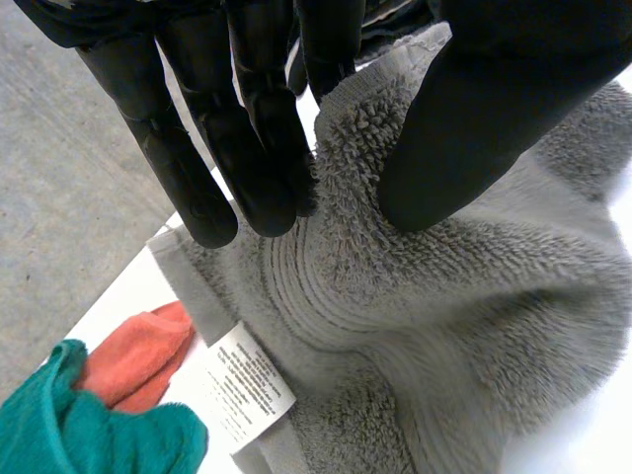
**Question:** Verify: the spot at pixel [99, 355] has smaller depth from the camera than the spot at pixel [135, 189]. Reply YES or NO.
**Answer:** YES

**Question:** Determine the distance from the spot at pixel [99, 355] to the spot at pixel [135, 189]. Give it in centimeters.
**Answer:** 35.6

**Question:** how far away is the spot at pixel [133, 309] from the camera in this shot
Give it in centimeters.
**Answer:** 52.3

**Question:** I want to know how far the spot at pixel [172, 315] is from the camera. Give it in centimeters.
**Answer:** 40.0

